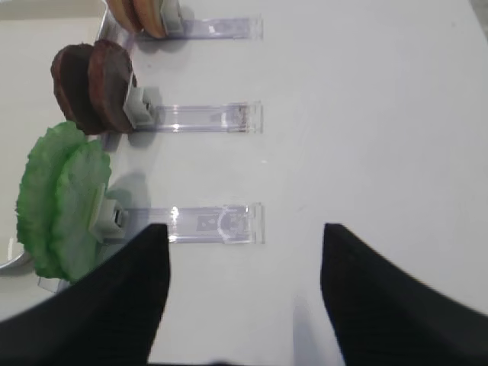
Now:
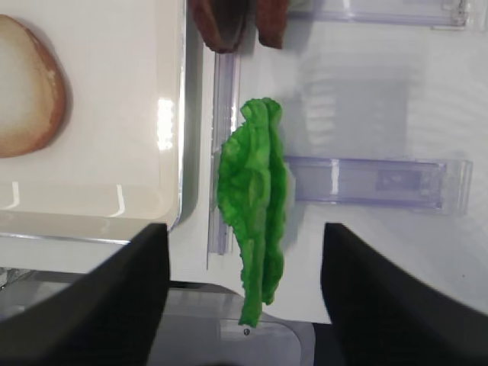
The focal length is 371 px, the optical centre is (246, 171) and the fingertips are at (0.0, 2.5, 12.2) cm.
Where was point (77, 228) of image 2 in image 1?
out of view
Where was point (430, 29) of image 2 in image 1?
[227, 133]
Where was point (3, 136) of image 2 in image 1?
out of view
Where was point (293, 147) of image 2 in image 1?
[136, 203]
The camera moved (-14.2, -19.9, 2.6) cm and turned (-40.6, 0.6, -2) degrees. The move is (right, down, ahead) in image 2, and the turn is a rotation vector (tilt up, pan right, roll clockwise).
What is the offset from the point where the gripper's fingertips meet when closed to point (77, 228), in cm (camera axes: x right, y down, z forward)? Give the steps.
In image 1: out of view, so can't triangulate
Estimated depth ≈ 27.3 cm
Right of the camera = (x − centre x) × depth / focal length = (77 − 246) × 27.3 / 371 = -12.4 cm
Down from the camera = (y − centre y) × depth / focal length = (228 − 171) × 27.3 / 371 = 4.2 cm
From the fingertips = (right, down, depth) − fingertips = (-12.4, 4.2, 27.3) − (0.0, 2.5, 12.2) = (-12.4, 1.7, 15.1) cm
Would the fingertips close on that exact spot? no
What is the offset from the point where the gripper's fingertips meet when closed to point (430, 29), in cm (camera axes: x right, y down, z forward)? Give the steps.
In image 1: (227, 133)
Lens distortion: small
Without the rotation = (227, 133) rotated by (40.6, -0.6, 2) degrees = (222, -221)
Disparity in y = -221 − 29 = -250 px
Pixels from centre = -221 − 171 = -392 px
Depth = (focal length × move down − pixels from centre × move ahead) / disparity = (371 × (-19.9) − (-392) × 2.6) / (-250) = (-7382.9 − (-1019.2)) / (-250) = -6363.7 / (-250) = 25.5 cm
Right of the camera ≈ 12.5 cm
Down from the camera ≈ -9.6 cm
From the fingertips = (right, down, depth) − fingertips = (12.5, -9.6, 25.5) − (0.0, 2.5, 12.2) = (12.5, -12.1, 13.3) cm
Would the fingertips close on that exact spot? no
